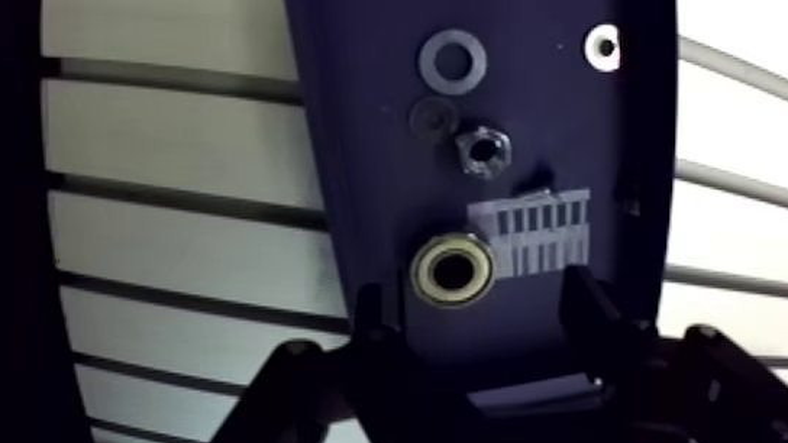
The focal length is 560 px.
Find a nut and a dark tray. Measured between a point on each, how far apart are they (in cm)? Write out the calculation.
Nut: at (484, 144), depth ≈ 19.5 cm
Dark tray: at (585, 119), depth ≈ 19.6 cm
Offset across the image ≈ 4.1 cm
Depth offset = 19.6 − 19.5 = 0.1 cm
Total distance = √(offset across the image² + depth offset²) = √(4.1² + 0.1²) = 4.1 cm
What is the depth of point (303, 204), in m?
0.216
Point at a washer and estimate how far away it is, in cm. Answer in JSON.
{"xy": [451, 38], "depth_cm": 18.0}
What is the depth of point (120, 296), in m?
0.237
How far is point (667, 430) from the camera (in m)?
0.087
